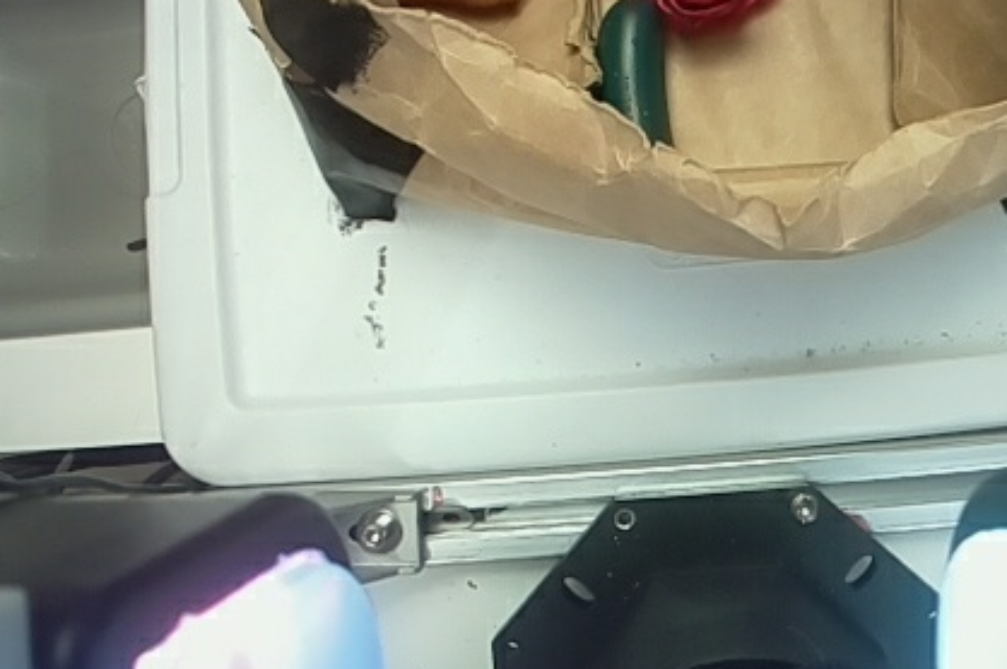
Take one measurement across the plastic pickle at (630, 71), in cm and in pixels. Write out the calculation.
True size ≈ 2.1 cm
Opposite edges: (602, 73), (667, 69)
Apparent size = sqrt((667 - 602)^2 + (73 - 69)^2) = 65 px
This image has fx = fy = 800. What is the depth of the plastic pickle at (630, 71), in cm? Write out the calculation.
Distance from the camera = focal length * true size / apparent size = 800 * 2.1 / 65 = 25.8 cm
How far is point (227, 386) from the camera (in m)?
0.27
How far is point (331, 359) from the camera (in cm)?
26.9
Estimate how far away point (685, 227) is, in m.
0.17
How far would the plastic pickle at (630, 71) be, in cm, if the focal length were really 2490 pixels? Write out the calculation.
Distance from the camera = focal length * true size / apparent size = 2490 * 2.1 / 65 = 80.4 cm
